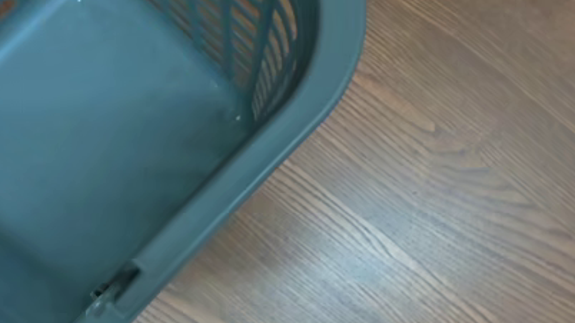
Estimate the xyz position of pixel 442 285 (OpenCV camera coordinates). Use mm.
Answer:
(157, 125, 451)

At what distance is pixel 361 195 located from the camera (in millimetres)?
461

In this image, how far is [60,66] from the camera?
461 mm

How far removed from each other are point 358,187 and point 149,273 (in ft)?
1.034

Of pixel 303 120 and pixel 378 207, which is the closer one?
pixel 303 120

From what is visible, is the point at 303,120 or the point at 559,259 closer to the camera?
the point at 303,120

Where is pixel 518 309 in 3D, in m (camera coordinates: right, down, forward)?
(0.238, 0.152, 0.450)

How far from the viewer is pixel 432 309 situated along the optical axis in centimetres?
44.8

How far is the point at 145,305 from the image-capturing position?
0.172 metres

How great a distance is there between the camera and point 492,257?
0.456m

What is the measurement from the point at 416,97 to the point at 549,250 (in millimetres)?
212

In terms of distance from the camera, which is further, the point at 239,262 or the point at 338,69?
the point at 239,262

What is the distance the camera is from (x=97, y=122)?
456 millimetres

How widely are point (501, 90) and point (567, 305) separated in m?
0.236

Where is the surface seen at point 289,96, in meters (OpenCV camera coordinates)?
(0.001, -0.025, 0.186)

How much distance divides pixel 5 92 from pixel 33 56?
4.2cm

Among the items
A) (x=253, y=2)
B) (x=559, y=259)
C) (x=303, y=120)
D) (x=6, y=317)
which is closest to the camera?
(x=303, y=120)

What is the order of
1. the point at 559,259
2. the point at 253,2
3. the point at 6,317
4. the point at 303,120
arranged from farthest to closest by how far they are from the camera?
the point at 559,259
the point at 6,317
the point at 253,2
the point at 303,120

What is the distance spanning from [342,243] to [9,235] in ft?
1.018

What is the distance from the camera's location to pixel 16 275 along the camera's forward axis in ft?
1.427

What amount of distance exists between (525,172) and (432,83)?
135mm

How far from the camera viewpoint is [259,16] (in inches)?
10.90

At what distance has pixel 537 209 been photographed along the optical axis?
1.525 feet
